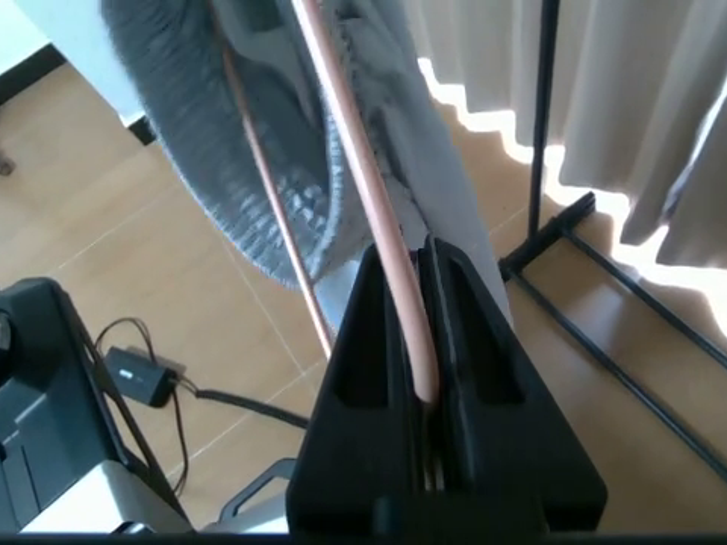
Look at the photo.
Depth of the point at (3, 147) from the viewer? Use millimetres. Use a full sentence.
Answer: From where the picture was taken, the point at (3, 147) is about 2275 millimetres away.
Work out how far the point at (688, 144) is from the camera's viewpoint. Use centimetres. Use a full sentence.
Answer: From the lens, the point at (688, 144) is about 76.6 centimetres away.
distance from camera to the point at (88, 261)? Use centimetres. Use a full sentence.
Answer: The camera sees the point at (88, 261) at a depth of 174.0 centimetres.
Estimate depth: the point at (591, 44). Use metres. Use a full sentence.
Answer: The point at (591, 44) has a depth from the camera of 0.812 metres.
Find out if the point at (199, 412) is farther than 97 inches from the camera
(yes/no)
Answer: no
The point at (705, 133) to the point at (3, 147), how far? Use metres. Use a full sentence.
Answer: From the point at (705, 133) to the point at (3, 147) it is 2.687 metres.
